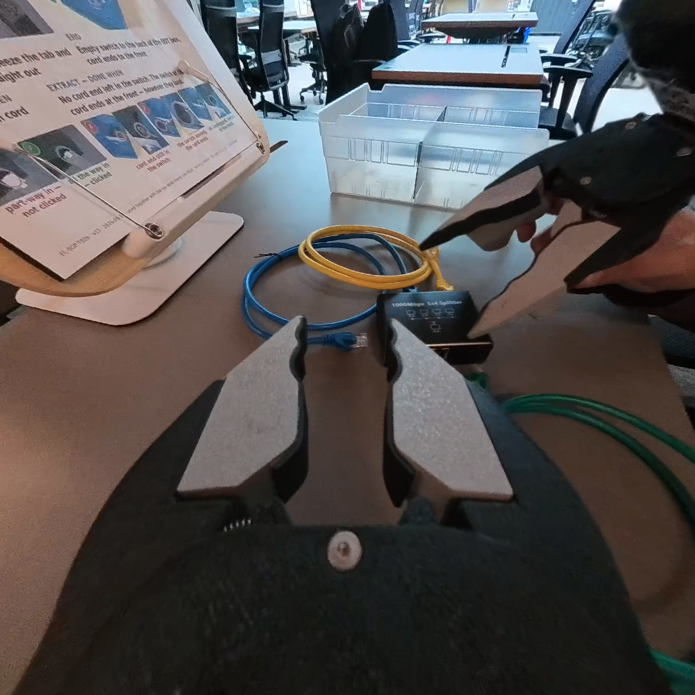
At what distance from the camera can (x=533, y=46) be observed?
1.802 meters

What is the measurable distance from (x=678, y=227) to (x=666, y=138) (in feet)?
0.192

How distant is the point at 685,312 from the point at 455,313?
18.4 cm

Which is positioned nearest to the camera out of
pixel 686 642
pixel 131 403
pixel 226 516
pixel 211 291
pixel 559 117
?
pixel 226 516

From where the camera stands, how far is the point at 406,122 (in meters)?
0.354

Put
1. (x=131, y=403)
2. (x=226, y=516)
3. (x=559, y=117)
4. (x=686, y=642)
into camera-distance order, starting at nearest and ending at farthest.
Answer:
(x=226, y=516) < (x=686, y=642) < (x=131, y=403) < (x=559, y=117)

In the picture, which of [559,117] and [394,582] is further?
[559,117]

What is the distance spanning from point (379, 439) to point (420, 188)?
36.3 centimetres

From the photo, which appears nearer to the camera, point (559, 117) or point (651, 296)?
point (651, 296)

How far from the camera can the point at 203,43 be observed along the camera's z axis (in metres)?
0.316

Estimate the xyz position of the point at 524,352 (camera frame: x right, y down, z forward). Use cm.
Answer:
(15.2, 0.4, 25.0)

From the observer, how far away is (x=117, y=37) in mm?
235

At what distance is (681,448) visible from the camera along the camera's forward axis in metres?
0.169

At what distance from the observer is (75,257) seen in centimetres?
18.1

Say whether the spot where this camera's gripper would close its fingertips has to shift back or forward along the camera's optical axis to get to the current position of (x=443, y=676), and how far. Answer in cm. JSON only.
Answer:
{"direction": "back", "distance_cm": 11.4}

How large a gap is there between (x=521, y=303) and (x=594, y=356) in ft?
0.372

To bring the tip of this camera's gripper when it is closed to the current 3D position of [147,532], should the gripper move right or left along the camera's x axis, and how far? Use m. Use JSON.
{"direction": "left", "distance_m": 0.038}

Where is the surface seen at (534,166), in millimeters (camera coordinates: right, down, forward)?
(140, -136, 219)

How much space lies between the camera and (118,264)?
0.206m

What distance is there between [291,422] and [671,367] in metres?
1.686

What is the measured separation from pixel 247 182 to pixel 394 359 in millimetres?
517

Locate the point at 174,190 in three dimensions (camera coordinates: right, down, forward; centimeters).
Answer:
(-14.5, -13.1, 24.4)

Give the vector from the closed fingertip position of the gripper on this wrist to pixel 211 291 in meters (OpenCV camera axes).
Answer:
(-0.145, -0.045, 0.160)

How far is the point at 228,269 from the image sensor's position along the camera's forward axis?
336 mm

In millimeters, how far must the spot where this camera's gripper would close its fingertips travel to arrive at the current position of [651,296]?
272

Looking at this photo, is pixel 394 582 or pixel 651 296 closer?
pixel 394 582

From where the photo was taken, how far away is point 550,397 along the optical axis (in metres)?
0.199
